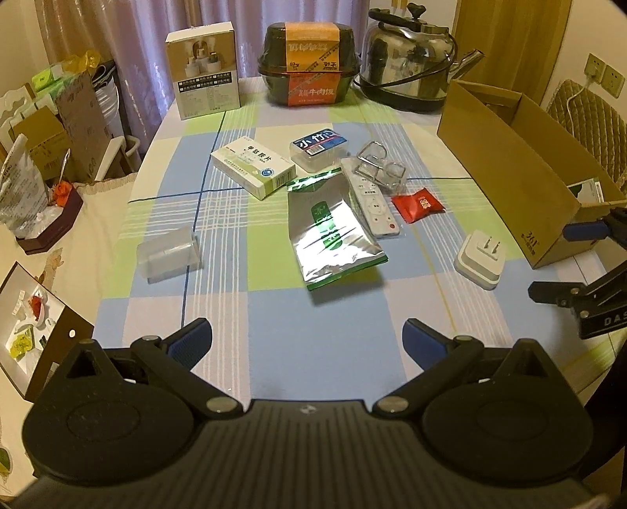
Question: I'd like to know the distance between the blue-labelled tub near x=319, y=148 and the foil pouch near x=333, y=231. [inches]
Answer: 7.4

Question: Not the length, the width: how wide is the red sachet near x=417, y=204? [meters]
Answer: 0.036

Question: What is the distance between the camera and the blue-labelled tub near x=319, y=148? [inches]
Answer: 16.6

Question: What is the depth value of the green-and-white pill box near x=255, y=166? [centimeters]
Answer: 40.3

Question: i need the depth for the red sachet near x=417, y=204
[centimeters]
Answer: 37.7

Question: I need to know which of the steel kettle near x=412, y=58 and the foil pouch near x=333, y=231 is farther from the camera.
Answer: steel kettle

